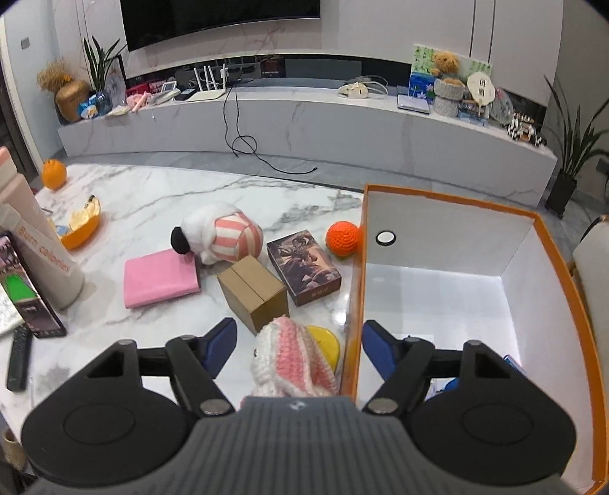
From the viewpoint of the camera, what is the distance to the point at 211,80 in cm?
124.6

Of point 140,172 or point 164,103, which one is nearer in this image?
point 140,172

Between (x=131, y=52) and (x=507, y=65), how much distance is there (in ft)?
6.940

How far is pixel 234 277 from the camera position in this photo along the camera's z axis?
26.6 cm

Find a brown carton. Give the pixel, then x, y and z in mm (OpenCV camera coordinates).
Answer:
(253, 293), at (-43, 32, 253)

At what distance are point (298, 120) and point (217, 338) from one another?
4.043 ft

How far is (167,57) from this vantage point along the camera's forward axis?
1231 mm

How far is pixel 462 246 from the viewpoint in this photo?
291mm

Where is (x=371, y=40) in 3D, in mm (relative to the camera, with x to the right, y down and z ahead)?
(319, -988, 987)

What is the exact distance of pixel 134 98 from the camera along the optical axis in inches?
50.85

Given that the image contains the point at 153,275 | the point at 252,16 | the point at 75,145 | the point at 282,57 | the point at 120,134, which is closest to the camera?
the point at 153,275

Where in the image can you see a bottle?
(39,262)

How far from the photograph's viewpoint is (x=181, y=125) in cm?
130.7

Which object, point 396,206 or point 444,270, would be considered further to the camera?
point 444,270

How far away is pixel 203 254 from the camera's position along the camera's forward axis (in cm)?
31.9

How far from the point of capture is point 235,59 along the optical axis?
3.968 ft

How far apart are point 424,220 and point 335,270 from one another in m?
0.111

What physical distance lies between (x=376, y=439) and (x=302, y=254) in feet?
0.935

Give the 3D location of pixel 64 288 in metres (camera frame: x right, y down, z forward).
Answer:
(-0.326, 0.042, 0.288)
